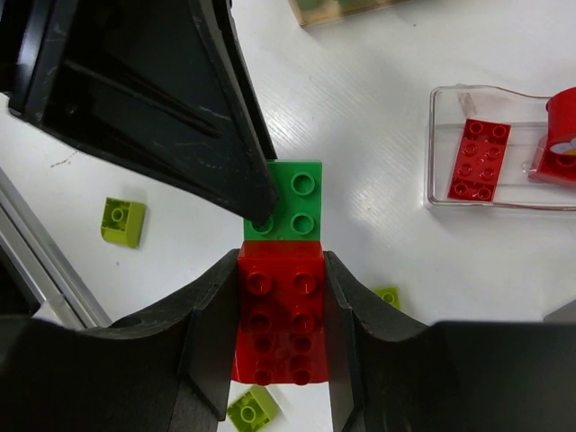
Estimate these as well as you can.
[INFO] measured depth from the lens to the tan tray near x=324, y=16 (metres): 0.323
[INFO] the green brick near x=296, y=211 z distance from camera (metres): 0.140
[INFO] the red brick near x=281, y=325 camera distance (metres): 0.133
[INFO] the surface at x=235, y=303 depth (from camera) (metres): 0.125
